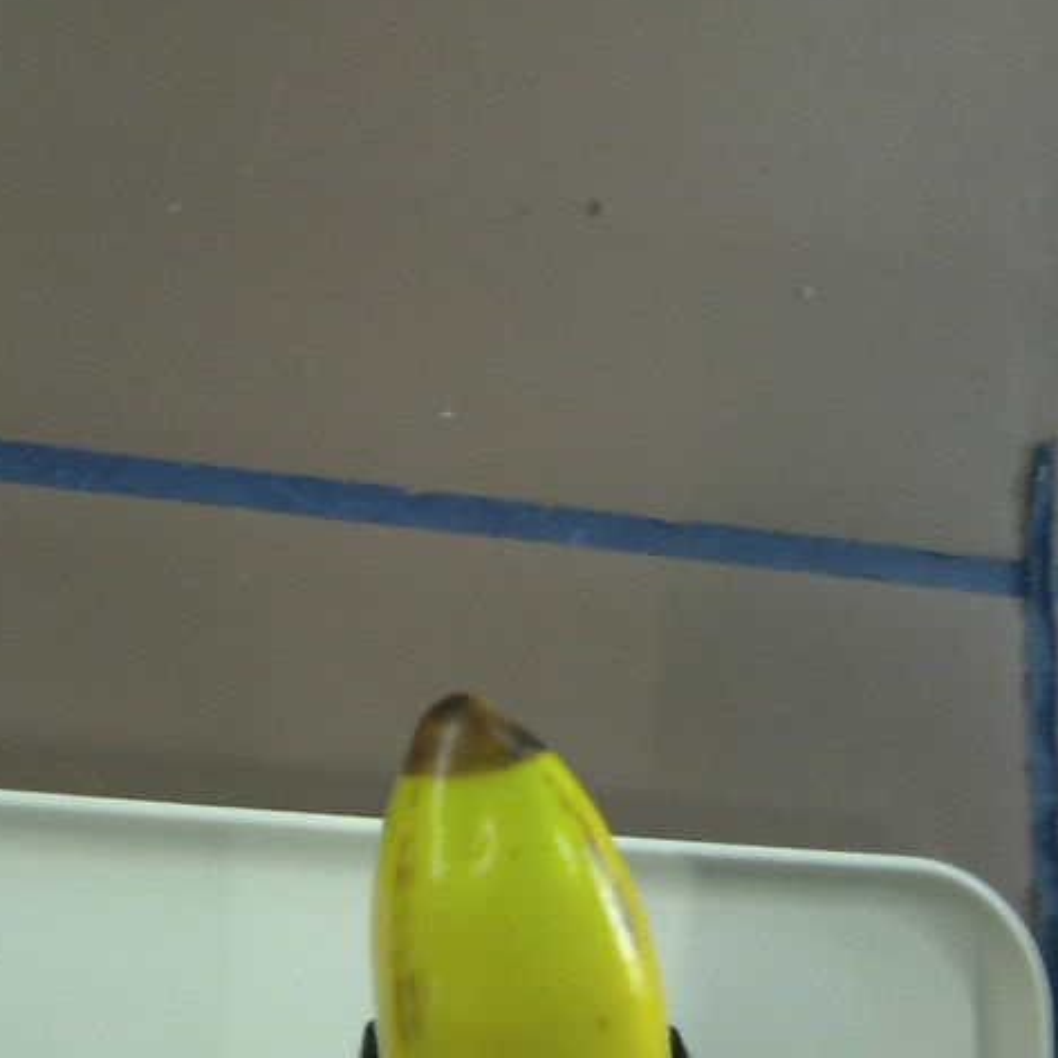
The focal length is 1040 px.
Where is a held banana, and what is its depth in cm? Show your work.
Position in the image: (518, 926)
Edge pixels: (377, 875), (630, 875)
Size in the image = 630 − 377 = 253 px
Physical size ≈ 3.5 cm
Depth = focal length × physical size / size in the image = 1040 × 3.5 / 253 = 14.4 cm
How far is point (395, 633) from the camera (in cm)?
24.8
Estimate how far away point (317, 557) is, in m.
0.248
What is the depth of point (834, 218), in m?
0.282
